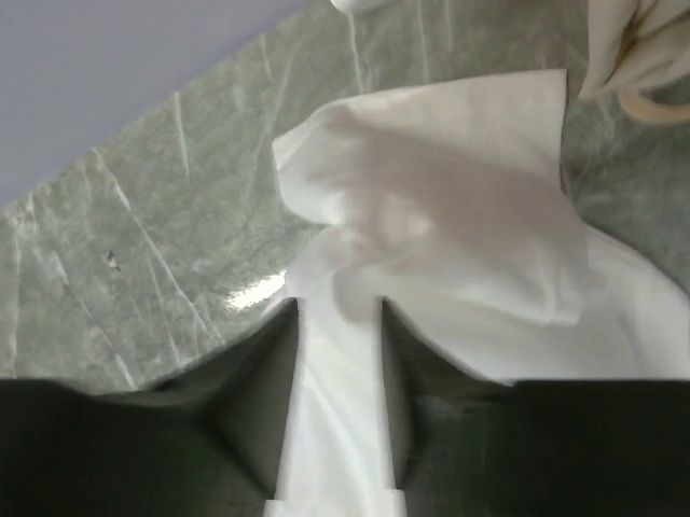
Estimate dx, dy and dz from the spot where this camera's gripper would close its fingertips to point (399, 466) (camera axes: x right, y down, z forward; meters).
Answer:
(0.016, 0.030, -0.052)

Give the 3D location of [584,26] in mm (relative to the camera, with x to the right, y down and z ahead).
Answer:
(133, -133, 242)

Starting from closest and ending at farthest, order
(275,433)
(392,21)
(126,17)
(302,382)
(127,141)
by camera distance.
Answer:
(275,433), (126,17), (392,21), (302,382), (127,141)

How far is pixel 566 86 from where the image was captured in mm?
249

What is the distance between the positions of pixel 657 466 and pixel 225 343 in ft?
1.119

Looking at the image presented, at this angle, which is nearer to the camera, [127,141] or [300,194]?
[300,194]

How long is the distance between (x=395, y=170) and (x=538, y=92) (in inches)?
3.83

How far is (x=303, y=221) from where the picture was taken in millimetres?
308

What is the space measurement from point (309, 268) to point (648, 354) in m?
0.219

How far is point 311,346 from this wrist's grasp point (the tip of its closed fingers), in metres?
0.161

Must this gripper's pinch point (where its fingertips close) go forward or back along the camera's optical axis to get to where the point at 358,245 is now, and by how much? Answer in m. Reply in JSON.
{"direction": "forward", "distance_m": 0.126}

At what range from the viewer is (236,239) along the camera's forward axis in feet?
1.068

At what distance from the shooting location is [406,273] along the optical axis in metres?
0.264

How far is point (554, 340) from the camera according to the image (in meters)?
0.256

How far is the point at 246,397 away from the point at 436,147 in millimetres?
223

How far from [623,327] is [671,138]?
11.3 centimetres

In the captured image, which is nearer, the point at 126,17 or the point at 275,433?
the point at 275,433

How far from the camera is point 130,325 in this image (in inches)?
14.48

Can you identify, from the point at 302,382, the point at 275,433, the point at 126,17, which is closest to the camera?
the point at 275,433

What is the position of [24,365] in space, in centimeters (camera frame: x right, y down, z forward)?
(-32.4, 10.8, 41.3)

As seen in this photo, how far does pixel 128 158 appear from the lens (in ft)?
1.123

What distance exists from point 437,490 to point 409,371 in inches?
0.97

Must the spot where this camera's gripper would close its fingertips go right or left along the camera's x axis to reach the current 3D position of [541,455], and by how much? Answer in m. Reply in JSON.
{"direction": "right", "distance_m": 0.020}

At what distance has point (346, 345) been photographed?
0.957 ft

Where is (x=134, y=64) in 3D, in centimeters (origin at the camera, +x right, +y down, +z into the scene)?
(-14.4, -12.6, 27.5)

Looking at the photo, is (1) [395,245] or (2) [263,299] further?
(2) [263,299]

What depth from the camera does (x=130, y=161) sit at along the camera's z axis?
342 millimetres
